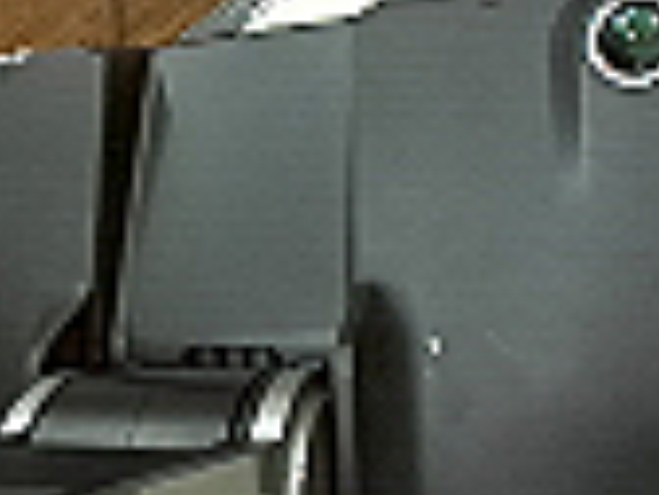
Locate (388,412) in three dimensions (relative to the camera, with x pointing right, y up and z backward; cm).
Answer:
(3.3, -9.1, -39.0)

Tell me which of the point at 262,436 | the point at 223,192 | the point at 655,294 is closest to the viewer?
the point at 262,436

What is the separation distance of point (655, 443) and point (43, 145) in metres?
0.447

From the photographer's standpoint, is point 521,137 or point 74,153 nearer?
point 521,137

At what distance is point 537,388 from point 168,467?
0.202 m

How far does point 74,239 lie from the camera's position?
0.505 metres

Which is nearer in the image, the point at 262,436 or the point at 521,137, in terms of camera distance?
the point at 262,436

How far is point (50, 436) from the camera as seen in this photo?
350mm

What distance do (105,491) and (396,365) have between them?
0.631ft

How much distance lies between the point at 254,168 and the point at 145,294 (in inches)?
4.59

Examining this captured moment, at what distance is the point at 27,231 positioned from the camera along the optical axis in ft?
1.700

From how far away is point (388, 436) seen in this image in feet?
1.274

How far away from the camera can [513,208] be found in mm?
404

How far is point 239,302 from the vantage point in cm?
48.1

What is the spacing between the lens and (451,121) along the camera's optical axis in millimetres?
425

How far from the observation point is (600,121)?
396 mm

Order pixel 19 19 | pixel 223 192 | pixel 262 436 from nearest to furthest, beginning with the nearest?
1. pixel 262 436
2. pixel 223 192
3. pixel 19 19

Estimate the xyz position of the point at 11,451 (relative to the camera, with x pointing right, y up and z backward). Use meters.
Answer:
(-0.139, -0.090, -0.325)

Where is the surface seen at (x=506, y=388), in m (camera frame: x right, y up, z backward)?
(0.097, -0.077, -0.383)

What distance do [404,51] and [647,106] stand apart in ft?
0.491

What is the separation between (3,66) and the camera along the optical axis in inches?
21.28

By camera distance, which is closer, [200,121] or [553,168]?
[553,168]

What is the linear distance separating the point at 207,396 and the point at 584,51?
0.934 ft
